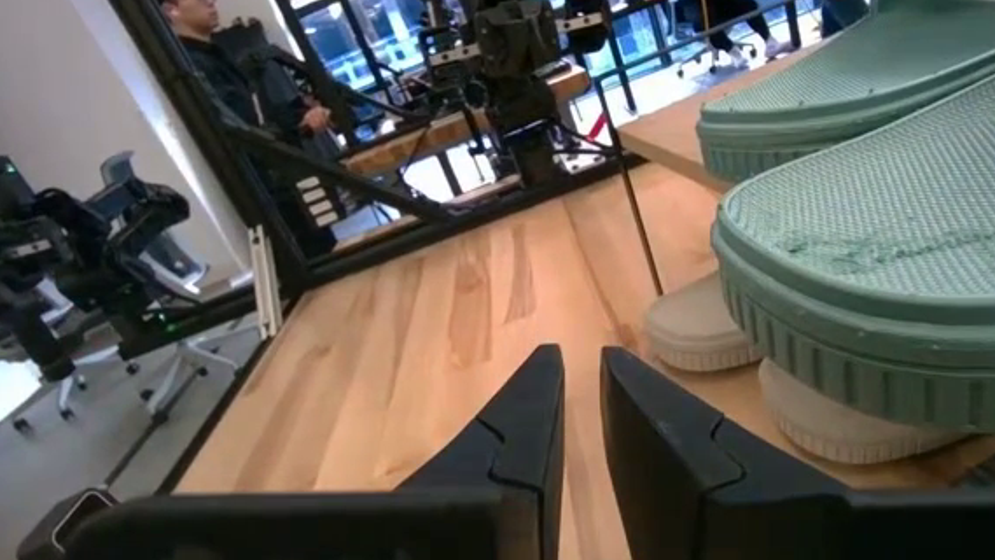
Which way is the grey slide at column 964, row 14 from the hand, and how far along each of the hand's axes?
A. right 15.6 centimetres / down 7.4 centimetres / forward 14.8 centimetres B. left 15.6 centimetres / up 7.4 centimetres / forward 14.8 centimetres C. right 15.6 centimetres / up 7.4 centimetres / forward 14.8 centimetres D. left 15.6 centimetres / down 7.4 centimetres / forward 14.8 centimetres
C.
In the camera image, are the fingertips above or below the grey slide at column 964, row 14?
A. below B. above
A.
